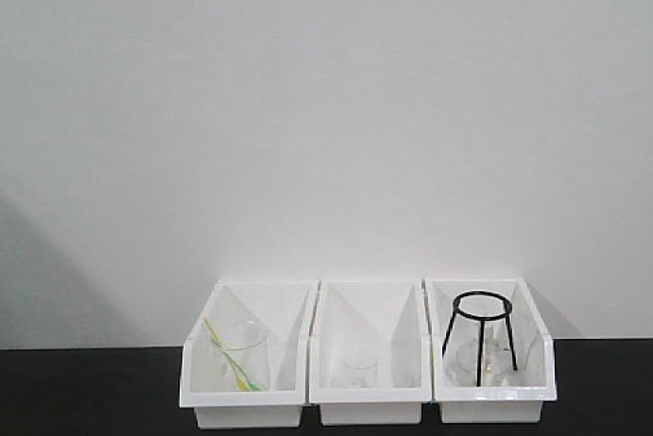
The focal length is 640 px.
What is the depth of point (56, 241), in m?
0.939
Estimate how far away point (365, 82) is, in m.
0.860
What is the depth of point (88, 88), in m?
0.853
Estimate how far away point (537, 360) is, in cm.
85.2
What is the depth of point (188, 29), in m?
0.832
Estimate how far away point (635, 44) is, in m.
0.859
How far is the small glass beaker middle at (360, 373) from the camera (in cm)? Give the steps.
Actual size ≈ 5.2 cm
Edge pixels: (343, 373), (378, 373)
Size in the image = 378 - 343 = 35 px
Depth = focal length · actual size / size in the image = 640 · 5.2 / 35 = 95.1 cm
